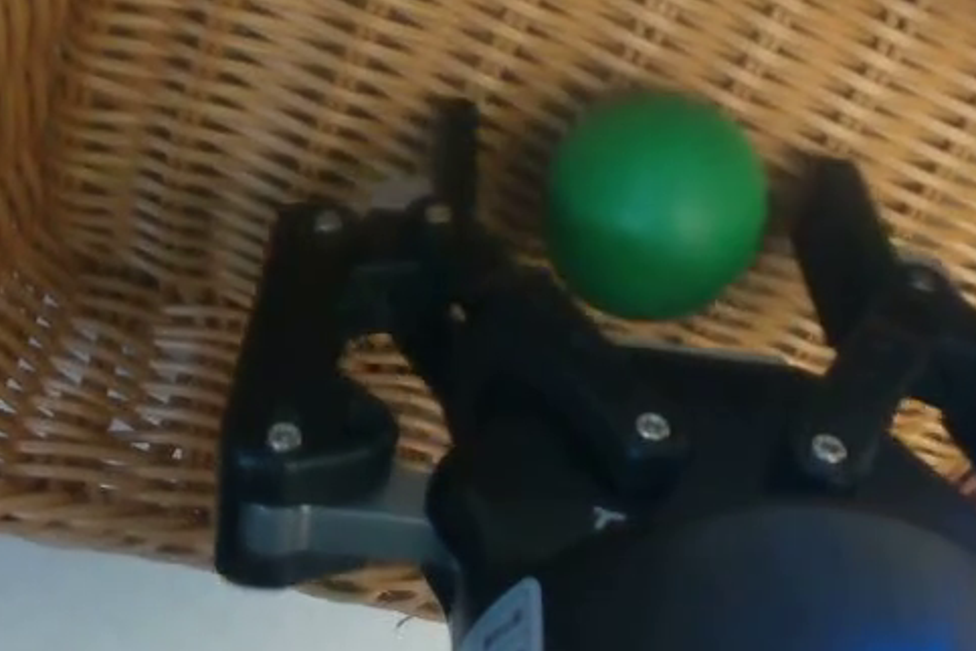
Input: Does the width of the ball exceed 4 inches?
Output: no
Input: Between the ball at (659, 205) and the basket at (247, 13), how far is it? A rough figure will do. Don't use digits.
Output: three inches
